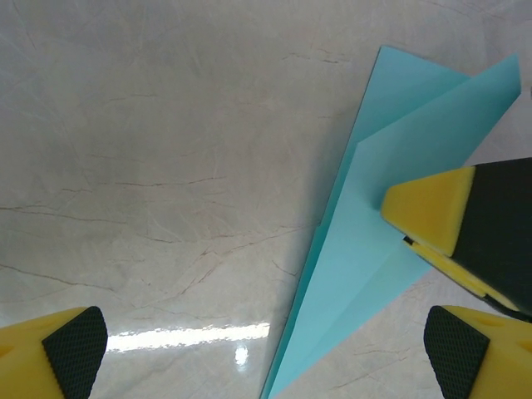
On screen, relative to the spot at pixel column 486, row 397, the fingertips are higher.
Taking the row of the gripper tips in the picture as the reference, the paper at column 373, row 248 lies above it.
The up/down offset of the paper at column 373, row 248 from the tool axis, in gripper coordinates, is 2 cm down.
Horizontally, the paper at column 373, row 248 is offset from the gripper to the right.
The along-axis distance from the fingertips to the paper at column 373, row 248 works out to 7 cm.
